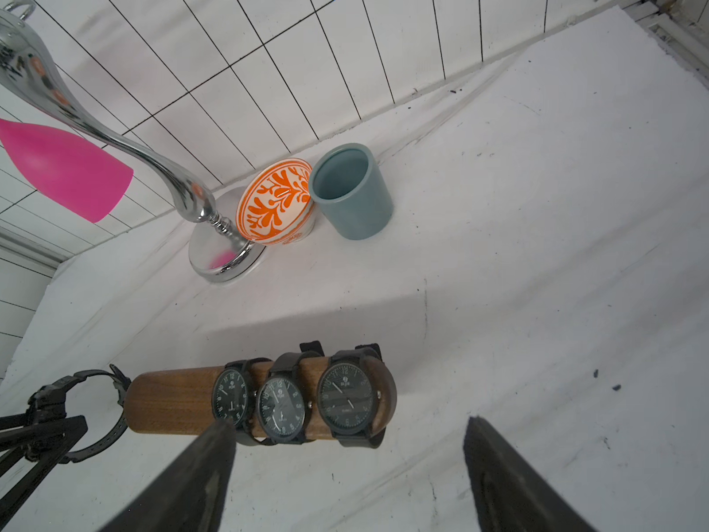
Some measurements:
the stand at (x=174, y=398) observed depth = 0.253 metres
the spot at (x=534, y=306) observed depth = 0.249 metres
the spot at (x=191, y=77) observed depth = 0.417 metres
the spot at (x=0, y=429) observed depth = 0.252 metres
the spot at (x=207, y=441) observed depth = 0.078 metres
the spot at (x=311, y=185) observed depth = 0.317 metres
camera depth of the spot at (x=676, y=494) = 0.176 metres
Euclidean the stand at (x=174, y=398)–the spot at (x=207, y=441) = 0.219 metres
